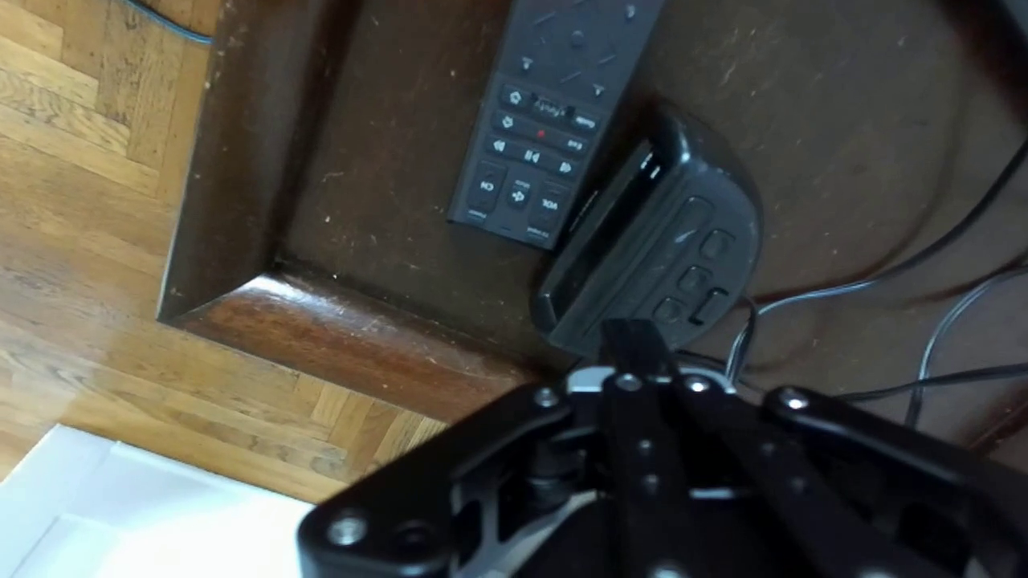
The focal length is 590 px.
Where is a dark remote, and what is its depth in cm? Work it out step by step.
Pixel: (573, 46)
Edges: (488, 89), (607, 126)
Apparent size = √((607 - 488)² + (126 - 89)²) = 125 px
Physical size ≈ 4.3 cm
Distance = focal length · physical size / apparent size = 590 · 4.3 / 125 = 20.3 cm
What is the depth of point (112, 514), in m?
1.210
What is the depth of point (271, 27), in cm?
18.9
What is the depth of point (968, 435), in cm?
31.8
